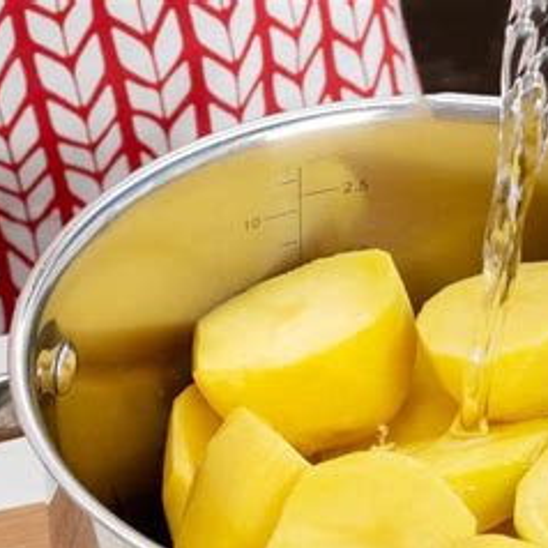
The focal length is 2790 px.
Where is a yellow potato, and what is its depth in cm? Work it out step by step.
Location: (314, 351)
Edge pixels: (196, 383), (411, 323)
Span in pixels = √((411 - 196)² + (383 - 323)²) = 223 px
Physical span ≈ 6.3 cm
Depth = focal length · physical span / span in pixels = 2790 · 6.3 / 223 = 78.8 cm
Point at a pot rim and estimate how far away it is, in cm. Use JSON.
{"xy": [459, 109], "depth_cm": 79.9}
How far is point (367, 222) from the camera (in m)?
0.83
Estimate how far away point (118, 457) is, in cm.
80.8
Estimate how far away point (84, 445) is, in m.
0.79
